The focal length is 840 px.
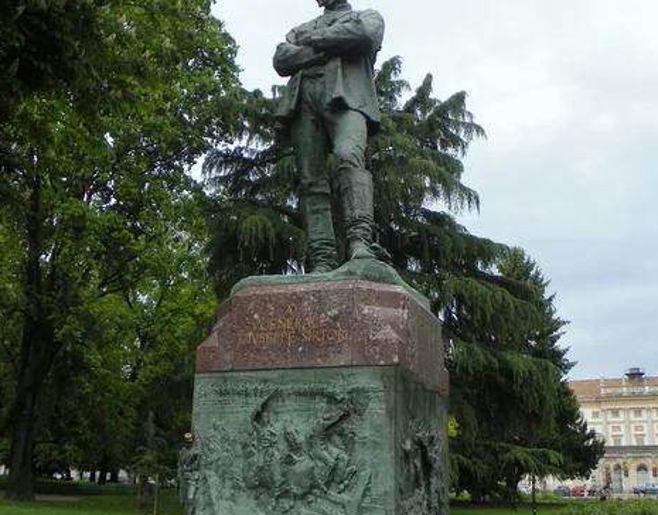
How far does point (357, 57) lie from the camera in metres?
6.29

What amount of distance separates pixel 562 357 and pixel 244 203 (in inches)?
1005

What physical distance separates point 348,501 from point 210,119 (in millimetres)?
17831

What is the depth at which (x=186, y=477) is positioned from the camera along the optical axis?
534 cm

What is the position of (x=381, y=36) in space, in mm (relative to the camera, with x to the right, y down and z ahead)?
(390, -1647, 6278)

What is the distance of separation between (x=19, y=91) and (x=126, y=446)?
26904 mm

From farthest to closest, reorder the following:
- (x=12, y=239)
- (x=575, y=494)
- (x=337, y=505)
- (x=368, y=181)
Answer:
(x=575, y=494) > (x=12, y=239) > (x=368, y=181) > (x=337, y=505)

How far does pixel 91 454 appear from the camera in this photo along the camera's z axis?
35.8m

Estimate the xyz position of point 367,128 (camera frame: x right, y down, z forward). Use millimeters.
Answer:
(288, -974, 6346)

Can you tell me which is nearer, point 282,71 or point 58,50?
point 282,71

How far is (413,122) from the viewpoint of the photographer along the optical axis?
76.0 feet

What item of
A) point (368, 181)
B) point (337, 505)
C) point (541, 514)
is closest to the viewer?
point (337, 505)

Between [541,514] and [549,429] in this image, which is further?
[541,514]

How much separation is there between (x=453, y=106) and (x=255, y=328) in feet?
64.6

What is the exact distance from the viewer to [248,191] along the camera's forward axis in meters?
23.6

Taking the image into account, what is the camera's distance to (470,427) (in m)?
22.1

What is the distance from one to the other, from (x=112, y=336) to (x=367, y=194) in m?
18.8

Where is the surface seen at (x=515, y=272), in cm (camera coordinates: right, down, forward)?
(885, 70, 3983)

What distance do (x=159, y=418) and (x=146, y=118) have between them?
1574 centimetres

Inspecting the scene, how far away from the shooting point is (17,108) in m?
8.88

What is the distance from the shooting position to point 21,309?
73.6ft

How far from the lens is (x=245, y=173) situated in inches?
935

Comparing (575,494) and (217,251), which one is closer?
(217,251)
